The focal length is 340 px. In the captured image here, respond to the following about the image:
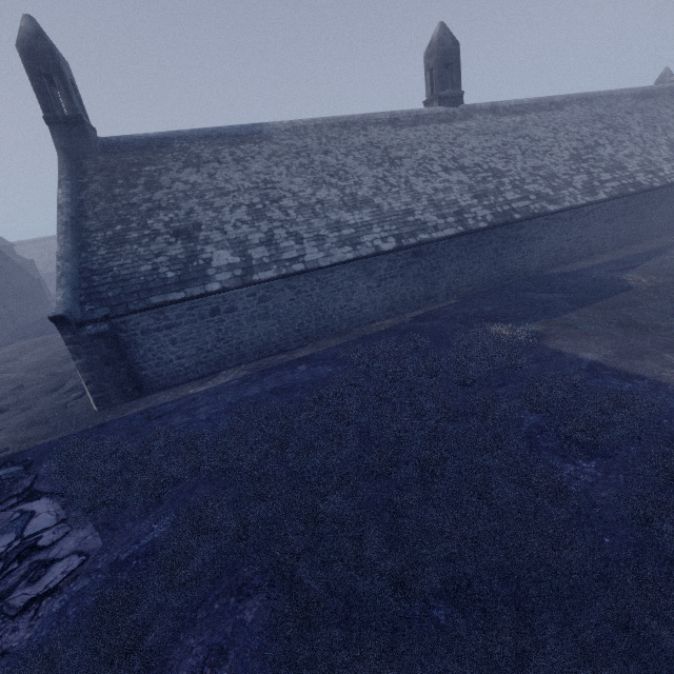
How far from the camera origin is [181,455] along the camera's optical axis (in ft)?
24.7

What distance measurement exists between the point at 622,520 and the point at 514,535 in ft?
4.79

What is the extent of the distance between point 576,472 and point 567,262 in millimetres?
15540

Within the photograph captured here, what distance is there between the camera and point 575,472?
561cm

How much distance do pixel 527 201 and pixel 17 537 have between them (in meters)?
20.5

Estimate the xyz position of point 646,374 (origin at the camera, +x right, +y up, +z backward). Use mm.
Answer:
(7115, -861, -7758)

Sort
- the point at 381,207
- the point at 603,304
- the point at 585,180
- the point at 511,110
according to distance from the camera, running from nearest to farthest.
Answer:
the point at 603,304 → the point at 381,207 → the point at 585,180 → the point at 511,110

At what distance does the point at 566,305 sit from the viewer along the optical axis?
12.4 metres

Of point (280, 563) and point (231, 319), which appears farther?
point (231, 319)

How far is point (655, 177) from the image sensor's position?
1866cm

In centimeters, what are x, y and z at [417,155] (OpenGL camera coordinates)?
(403, 910, -1688)

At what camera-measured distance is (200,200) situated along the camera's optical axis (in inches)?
521

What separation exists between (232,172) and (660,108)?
96.7 ft

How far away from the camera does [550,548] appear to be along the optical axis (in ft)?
14.2

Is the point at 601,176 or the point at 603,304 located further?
the point at 601,176

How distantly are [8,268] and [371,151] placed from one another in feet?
107

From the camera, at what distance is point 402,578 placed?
4.35m

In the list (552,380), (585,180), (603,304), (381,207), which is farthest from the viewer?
(585,180)

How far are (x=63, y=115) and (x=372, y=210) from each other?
12.5m

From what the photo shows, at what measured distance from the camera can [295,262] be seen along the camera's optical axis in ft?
40.6

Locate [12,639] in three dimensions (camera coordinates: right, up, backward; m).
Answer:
(-4.44, -4.14, -4.61)

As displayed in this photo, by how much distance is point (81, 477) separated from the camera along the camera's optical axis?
23.3 ft

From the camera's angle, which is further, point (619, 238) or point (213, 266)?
point (619, 238)
